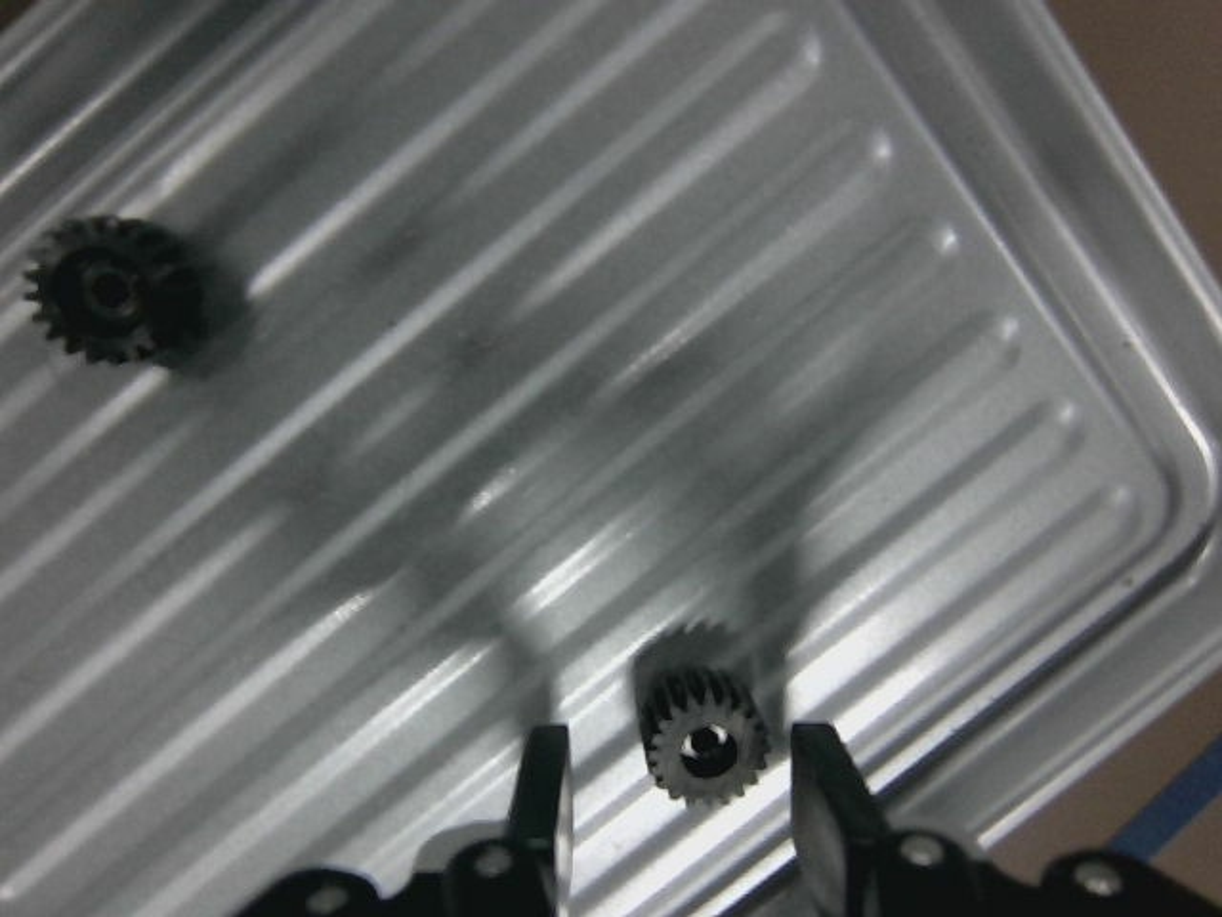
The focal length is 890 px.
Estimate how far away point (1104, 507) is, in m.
0.16
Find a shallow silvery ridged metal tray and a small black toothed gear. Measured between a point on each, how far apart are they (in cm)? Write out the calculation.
Shallow silvery ridged metal tray: pixel (791, 323), depth ≈ 15.3 cm
Small black toothed gear: pixel (117, 285), depth ≈ 13.5 cm
Offset in the image plane ≈ 10.6 cm
Depth offset = 15.3 - 13.5 = 1.8 cm
Straight-line distance = √(offset in the image plane² + depth offset²) = √(10.6² + 1.8²) = 10.8 cm
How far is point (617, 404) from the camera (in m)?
0.15
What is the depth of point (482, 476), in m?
0.15
